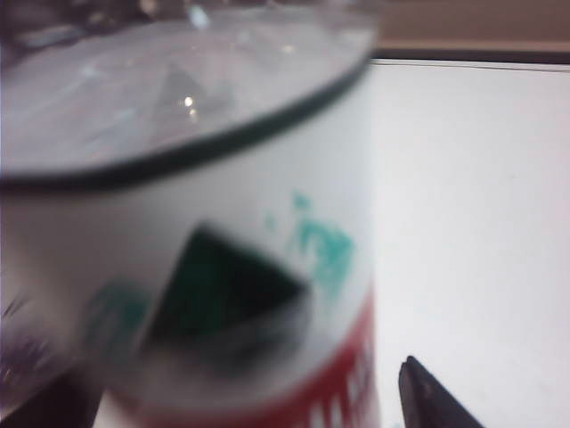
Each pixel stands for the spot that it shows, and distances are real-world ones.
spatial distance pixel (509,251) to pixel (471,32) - 371 mm
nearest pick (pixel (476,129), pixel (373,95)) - pixel (476,129)
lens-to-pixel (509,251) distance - 192 mm
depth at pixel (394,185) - 251 mm
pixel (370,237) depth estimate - 215 mm
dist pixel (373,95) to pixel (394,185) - 161 mm
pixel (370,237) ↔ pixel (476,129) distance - 144 mm
